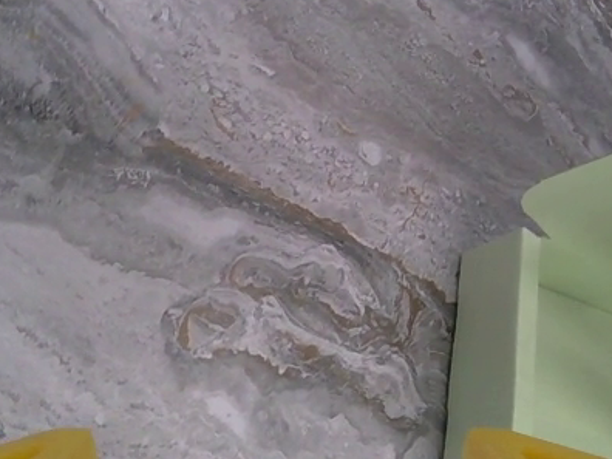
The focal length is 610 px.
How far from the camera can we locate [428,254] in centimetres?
24.9

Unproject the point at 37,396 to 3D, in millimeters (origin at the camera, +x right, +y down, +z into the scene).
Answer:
(-78, 49, 171)

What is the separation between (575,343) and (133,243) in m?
0.199

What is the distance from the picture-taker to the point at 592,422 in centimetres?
26.9

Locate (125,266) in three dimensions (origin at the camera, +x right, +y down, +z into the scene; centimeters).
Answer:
(-5.8, 1.2, 19.2)

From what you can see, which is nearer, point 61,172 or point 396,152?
point 61,172

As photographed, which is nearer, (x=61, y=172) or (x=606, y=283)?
(x=61, y=172)

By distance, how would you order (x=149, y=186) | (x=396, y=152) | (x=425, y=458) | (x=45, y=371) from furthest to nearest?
1. (x=396, y=152)
2. (x=425, y=458)
3. (x=149, y=186)
4. (x=45, y=371)

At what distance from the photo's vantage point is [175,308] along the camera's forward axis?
0.196 metres

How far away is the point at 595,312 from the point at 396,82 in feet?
0.461

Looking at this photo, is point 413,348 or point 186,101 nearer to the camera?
point 186,101

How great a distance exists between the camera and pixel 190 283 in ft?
0.657

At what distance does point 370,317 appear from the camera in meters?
0.229

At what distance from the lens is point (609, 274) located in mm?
243

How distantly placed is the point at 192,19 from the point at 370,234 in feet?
0.345

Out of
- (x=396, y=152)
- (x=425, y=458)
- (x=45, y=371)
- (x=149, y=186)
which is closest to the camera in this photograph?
(x=45, y=371)

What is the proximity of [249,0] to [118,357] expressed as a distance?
0.473 feet

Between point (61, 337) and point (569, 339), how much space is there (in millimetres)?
213

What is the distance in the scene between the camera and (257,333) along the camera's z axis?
0.207 m

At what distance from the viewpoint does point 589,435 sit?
266mm

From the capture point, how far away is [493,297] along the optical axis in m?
0.224

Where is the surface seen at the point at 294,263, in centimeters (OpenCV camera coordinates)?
(-0.4, 1.2, 22.0)

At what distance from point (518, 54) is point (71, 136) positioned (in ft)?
0.713
